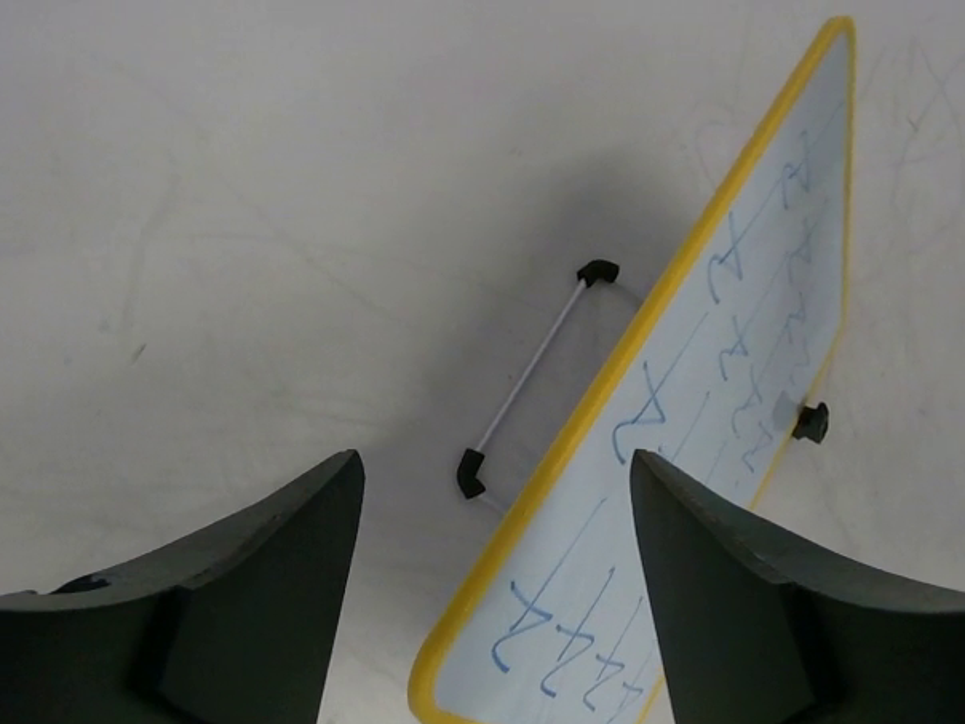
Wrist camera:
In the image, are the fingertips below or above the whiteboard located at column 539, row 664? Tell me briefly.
In the image, the fingertips are above the whiteboard located at column 539, row 664.
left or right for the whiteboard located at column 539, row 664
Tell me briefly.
The whiteboard located at column 539, row 664 lies to the gripper's right.
